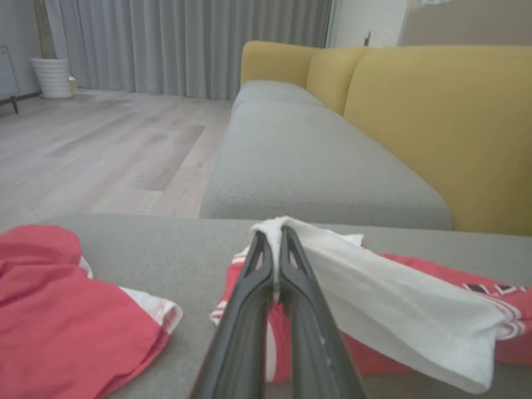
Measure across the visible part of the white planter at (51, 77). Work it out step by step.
Real size ≈ 27.4 cm
Edges: (38, 79), (68, 75)
Size in the image = √((68 - 38)² + (79 - 75)²) = 30 px
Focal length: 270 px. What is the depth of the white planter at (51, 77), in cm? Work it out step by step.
Distance from the camera = focal length · real size / size in the image = 270 · 27.4 / 30 = 246.6 cm
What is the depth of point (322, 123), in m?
1.04
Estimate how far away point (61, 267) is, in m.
0.24
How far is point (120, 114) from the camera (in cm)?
230.1
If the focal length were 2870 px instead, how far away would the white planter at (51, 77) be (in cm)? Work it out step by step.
Distance from the camera = focal length · real size / size in the image = 2870 · 27.4 / 30 = 2621.3 cm
